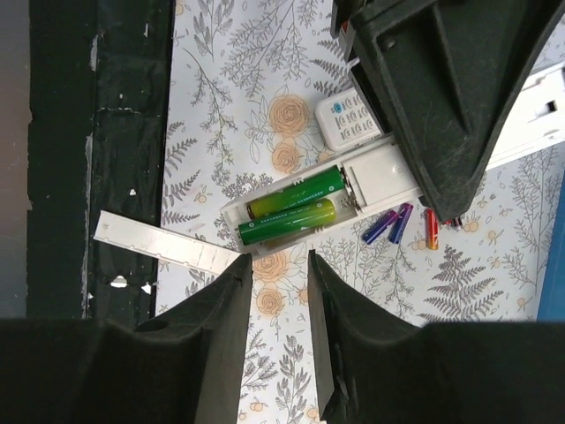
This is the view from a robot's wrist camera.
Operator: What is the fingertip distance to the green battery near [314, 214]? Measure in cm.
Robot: 2.5 cm.
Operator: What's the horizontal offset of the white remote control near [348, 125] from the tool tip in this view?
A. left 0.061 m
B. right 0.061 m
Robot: B. right 0.061 m
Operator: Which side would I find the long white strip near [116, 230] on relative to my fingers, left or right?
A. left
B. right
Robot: A. left
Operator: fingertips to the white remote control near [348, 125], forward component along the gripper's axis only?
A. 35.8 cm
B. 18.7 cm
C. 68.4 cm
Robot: B. 18.7 cm
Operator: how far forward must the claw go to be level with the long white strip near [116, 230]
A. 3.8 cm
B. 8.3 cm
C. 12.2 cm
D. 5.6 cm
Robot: C. 12.2 cm
